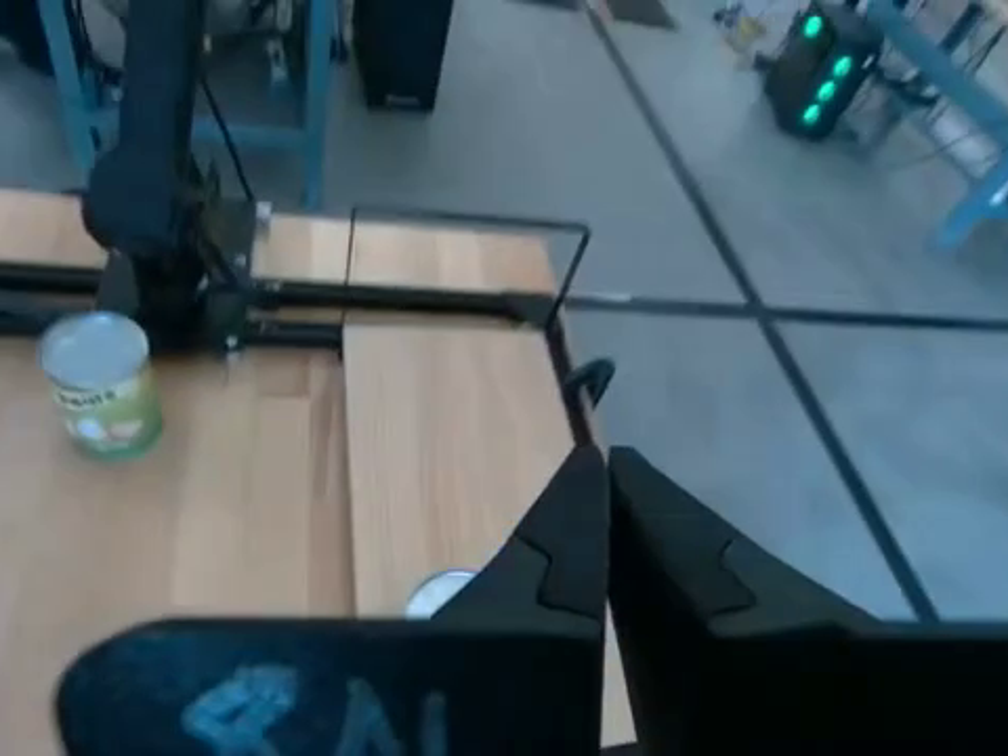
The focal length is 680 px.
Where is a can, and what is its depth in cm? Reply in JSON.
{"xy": [95, 343], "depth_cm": 48.7}
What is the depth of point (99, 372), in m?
0.48
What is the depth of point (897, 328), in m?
2.56
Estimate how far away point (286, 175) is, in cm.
210.4
